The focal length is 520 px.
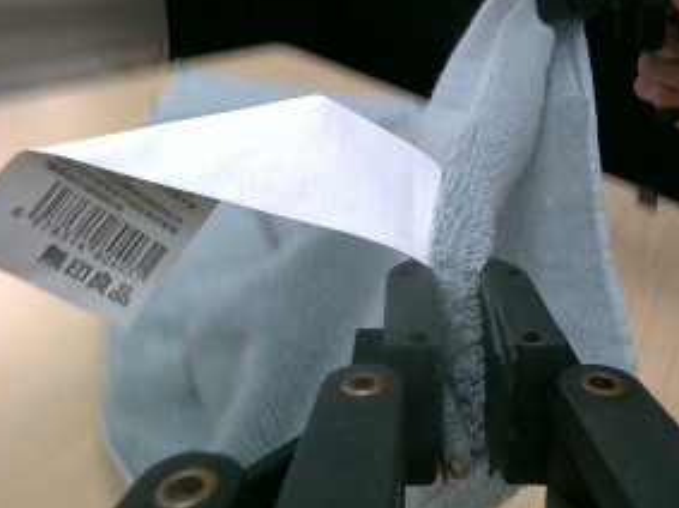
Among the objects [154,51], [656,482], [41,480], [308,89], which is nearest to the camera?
[656,482]

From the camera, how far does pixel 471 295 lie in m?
0.106

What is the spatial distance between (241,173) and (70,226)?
0.189 ft

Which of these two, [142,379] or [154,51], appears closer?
[142,379]

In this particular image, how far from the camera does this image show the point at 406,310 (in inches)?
3.52

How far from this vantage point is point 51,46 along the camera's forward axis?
5.304 ft

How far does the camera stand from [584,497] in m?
0.064

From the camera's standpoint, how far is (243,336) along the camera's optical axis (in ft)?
0.907

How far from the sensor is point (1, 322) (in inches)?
11.35

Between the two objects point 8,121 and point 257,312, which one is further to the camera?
point 8,121

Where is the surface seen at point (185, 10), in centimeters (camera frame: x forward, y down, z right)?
(142.0, -63.1, -39.2)

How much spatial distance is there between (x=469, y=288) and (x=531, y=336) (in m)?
0.032

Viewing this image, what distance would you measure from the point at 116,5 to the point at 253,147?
6.068 ft

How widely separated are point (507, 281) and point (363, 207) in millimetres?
54

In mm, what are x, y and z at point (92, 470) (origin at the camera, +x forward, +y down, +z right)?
(230, 92, -103)

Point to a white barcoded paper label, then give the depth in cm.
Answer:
(243, 185), 13.7 cm

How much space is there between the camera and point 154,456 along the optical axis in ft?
0.758

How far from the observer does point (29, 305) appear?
0.983ft
